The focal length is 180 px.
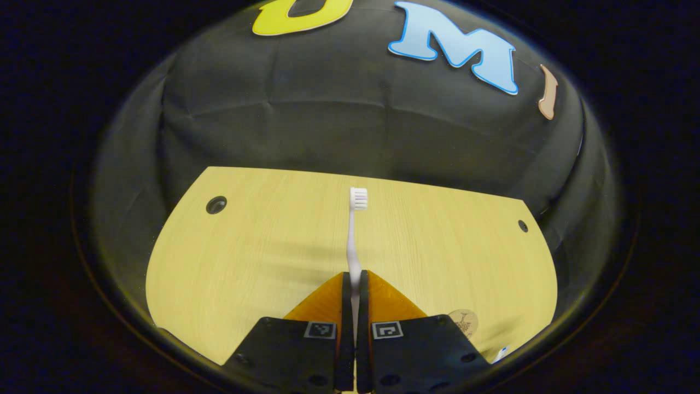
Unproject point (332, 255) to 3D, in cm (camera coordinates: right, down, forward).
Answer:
(-3.0, 10.6, 28.3)

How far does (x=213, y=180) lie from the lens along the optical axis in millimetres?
392

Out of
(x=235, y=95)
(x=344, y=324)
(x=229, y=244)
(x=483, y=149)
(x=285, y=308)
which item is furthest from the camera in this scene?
(x=483, y=149)

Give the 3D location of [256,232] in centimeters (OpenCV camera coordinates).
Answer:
(-18.0, 6.9, 29.8)

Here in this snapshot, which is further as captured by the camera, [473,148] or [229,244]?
[473,148]

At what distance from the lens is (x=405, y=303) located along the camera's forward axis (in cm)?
9.0

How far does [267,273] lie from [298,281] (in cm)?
5.5

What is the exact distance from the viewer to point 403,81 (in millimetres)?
321

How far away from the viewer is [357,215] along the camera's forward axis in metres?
0.355

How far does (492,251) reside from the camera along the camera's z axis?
29.6cm

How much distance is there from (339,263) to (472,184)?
0.537 meters

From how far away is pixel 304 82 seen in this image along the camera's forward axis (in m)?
0.329

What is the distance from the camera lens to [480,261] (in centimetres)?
27.7

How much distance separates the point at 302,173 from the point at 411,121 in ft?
1.068

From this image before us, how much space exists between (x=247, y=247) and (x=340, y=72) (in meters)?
0.480

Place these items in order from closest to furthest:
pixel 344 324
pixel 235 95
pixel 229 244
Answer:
pixel 344 324 < pixel 229 244 < pixel 235 95

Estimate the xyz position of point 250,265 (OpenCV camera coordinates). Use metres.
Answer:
(-0.170, 0.126, 0.245)

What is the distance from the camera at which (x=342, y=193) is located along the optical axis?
40.1 cm

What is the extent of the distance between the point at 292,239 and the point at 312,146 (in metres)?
0.294

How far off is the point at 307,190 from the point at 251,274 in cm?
24.5

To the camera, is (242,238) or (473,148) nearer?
(242,238)

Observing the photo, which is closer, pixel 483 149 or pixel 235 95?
pixel 235 95

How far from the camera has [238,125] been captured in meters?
0.393
